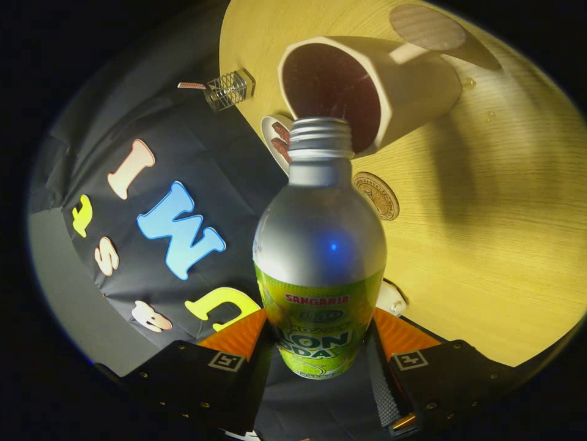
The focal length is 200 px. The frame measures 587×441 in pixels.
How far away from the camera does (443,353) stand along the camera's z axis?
0.051m

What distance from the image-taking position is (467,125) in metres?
0.096

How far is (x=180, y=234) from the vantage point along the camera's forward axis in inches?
27.69

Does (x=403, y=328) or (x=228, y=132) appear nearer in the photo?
(x=403, y=328)

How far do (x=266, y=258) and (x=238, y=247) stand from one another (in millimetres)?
696

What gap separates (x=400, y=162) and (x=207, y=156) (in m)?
0.683

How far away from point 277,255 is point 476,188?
189mm

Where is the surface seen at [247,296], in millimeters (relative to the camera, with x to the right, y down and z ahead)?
(-198, 353, 764)

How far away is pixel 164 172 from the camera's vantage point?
0.657 meters

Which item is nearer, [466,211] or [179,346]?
[179,346]

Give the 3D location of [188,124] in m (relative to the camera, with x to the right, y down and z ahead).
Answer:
(-0.438, -0.442, 0.638)

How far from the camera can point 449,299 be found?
10.30 inches

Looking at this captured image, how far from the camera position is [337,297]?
75mm

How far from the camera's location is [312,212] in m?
0.076

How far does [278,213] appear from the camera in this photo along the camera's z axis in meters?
0.083

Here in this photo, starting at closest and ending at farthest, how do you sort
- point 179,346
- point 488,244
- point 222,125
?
point 179,346 → point 488,244 → point 222,125
